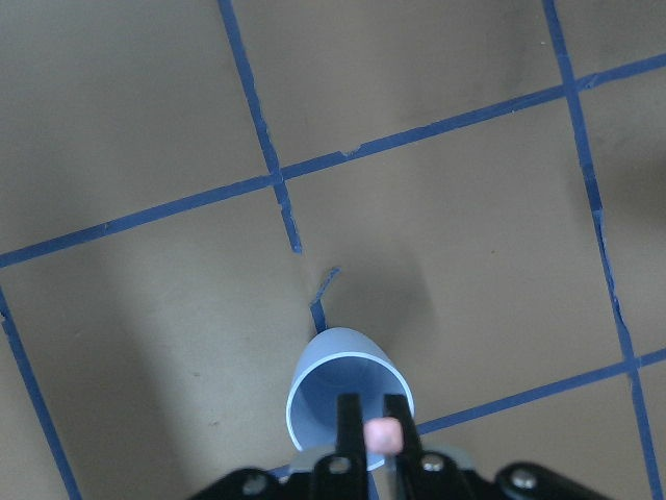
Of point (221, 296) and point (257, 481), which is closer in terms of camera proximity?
point (257, 481)

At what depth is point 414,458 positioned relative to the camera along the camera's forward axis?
0.12 meters

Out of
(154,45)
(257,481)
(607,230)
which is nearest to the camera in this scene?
(257,481)

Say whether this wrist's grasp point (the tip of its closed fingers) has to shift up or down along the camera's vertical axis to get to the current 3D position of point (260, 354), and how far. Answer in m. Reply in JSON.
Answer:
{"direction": "down", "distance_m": 0.029}

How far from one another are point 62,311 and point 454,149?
0.34 meters

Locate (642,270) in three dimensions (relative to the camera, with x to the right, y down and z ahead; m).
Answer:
(0.255, 0.019, 0.403)

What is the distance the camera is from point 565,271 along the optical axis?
1.314ft

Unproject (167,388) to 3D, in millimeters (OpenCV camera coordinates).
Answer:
(-142, 116, 397)

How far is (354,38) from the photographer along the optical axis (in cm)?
37.3

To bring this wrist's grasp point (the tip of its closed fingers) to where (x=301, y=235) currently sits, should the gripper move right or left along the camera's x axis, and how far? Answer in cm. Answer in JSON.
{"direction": "left", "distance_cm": 4.1}

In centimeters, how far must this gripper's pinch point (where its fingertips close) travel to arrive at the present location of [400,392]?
16.9

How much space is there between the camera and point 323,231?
0.39 meters

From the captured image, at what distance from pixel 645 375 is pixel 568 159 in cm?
19.9

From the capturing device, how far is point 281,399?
402 millimetres

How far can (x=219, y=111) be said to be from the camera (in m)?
0.37

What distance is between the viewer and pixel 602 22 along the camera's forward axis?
0.38 metres

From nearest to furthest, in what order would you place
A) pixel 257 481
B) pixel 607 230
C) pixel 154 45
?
1. pixel 257 481
2. pixel 154 45
3. pixel 607 230

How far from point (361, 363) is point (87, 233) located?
0.24m

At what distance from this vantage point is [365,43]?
0.37 m

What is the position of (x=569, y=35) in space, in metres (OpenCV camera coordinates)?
(0.183, -0.167, 0.380)

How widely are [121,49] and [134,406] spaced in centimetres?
28.5

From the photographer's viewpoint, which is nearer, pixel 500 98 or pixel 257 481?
pixel 257 481

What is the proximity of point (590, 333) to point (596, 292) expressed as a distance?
0.118ft

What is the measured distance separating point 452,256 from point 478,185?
61 mm

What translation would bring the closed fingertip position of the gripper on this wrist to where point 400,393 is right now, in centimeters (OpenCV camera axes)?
(3.0, 3.8, 16.2)

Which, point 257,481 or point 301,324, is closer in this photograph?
point 257,481

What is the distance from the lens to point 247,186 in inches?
15.03
